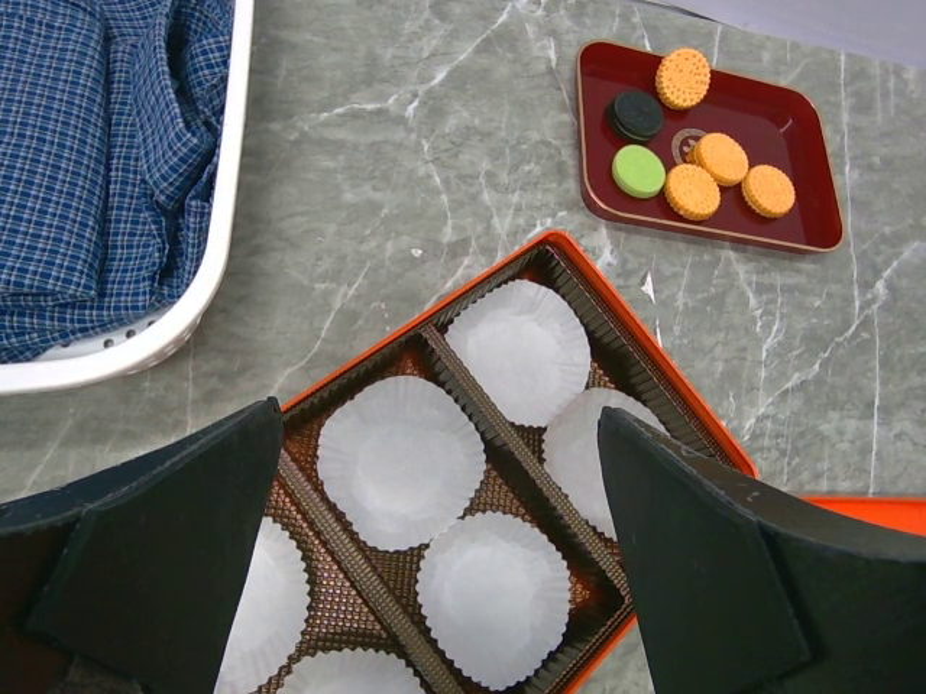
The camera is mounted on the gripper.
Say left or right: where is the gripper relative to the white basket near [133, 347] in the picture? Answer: Right
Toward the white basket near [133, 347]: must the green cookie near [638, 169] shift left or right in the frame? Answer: Left
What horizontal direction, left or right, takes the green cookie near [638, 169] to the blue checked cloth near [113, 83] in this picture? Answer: Left
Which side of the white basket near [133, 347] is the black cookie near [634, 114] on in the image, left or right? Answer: Right
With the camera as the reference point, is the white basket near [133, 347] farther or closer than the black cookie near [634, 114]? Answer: Closer
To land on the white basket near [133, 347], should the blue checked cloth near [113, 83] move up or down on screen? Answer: Down
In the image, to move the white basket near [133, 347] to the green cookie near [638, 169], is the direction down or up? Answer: Up
